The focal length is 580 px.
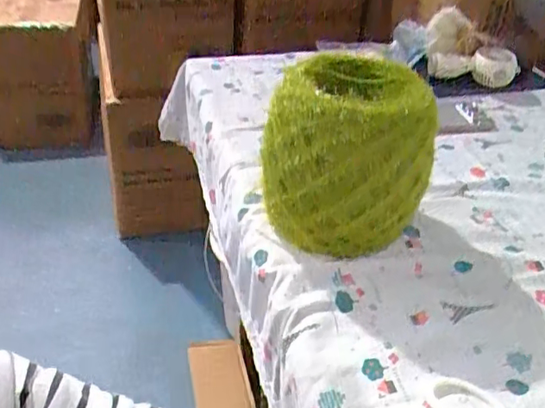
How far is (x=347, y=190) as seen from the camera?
1.645ft

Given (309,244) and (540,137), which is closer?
(309,244)

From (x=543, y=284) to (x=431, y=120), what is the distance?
0.666ft

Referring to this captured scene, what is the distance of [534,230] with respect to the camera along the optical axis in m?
0.619

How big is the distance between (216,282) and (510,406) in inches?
48.32

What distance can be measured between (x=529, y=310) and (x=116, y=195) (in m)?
1.488

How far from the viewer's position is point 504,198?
2.199 ft

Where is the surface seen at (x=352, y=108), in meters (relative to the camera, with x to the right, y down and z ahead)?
(0.067, -0.080, 0.484)

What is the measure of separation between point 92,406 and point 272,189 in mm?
303

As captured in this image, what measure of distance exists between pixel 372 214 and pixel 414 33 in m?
0.505

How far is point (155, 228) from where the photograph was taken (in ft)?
5.762

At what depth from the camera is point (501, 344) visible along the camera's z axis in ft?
1.602

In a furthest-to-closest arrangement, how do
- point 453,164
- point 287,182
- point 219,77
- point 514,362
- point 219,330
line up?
point 219,330
point 219,77
point 453,164
point 287,182
point 514,362

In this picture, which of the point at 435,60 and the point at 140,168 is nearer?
the point at 435,60

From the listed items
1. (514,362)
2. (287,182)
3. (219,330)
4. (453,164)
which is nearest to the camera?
(514,362)

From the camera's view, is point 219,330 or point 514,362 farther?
point 219,330

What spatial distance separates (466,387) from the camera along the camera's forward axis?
448 mm

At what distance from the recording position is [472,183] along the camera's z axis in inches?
27.21

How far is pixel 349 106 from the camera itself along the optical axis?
19.09 inches

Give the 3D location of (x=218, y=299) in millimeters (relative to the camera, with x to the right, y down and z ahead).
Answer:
(-149, 265, 1601)

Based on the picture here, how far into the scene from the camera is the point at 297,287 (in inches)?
20.76

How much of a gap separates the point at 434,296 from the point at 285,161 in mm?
184

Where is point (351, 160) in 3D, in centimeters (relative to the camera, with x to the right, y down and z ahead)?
(6.6, -3.7, 48.8)
